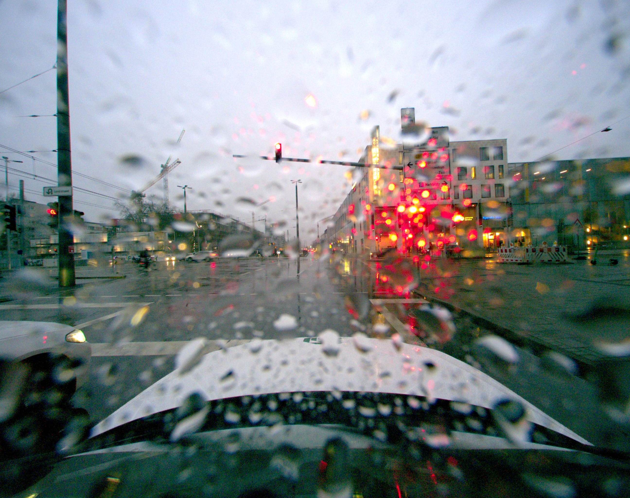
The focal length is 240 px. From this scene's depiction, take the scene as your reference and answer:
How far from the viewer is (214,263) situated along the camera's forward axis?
34.6 meters

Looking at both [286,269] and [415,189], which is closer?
[415,189]

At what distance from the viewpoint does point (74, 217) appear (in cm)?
1025

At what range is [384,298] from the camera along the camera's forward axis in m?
7.04

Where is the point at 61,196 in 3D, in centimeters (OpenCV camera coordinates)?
(-1096, -213, 1003)

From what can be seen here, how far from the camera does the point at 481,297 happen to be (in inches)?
256

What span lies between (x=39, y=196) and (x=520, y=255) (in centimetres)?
2537

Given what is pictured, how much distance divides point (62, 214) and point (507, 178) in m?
18.7

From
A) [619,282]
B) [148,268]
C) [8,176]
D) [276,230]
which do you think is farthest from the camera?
[276,230]

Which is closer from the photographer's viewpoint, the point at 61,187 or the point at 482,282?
the point at 482,282

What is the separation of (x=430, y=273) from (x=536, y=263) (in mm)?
8402

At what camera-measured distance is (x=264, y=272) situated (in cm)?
3895

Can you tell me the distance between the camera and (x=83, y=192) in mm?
10425

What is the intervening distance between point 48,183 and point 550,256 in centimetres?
2635

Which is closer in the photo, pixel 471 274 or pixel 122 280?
pixel 471 274

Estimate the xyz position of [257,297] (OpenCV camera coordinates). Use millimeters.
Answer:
(-1956, 1558, 7446)

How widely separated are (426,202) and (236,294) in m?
44.2

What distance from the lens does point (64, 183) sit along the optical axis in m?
10.0

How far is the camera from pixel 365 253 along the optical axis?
50.8 m

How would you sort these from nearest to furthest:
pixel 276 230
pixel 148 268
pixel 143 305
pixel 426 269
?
pixel 143 305, pixel 426 269, pixel 148 268, pixel 276 230

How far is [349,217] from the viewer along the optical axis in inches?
2220

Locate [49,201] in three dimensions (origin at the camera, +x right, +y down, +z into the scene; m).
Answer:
(-11.42, -1.93, 9.97)

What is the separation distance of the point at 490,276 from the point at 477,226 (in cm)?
4497
